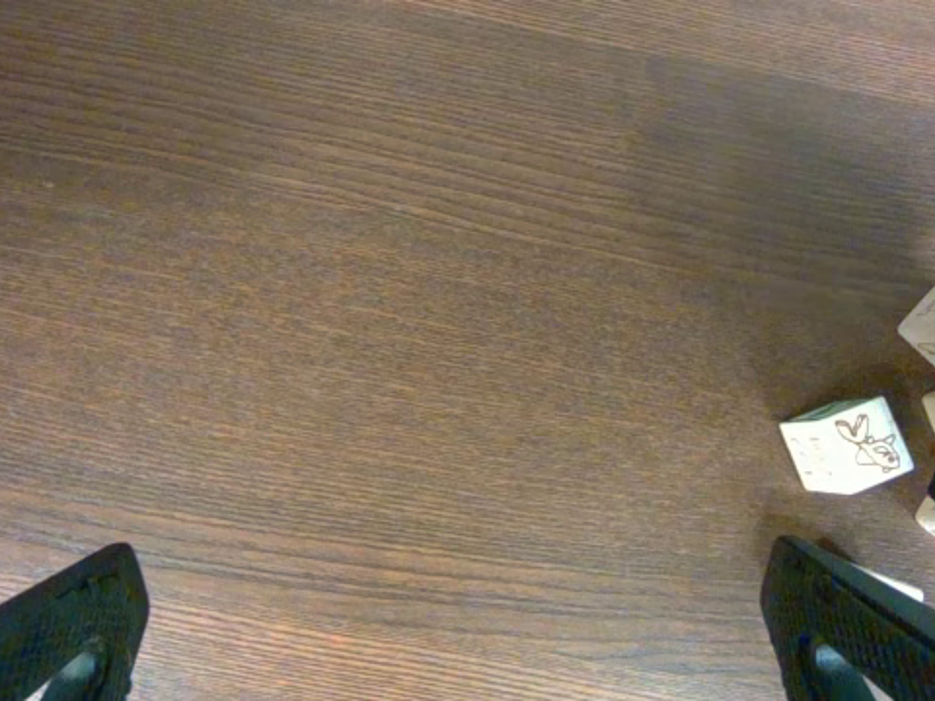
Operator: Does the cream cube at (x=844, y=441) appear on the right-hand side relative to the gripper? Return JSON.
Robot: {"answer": true}
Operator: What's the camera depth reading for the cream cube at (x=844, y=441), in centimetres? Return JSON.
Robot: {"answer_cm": 24.4}
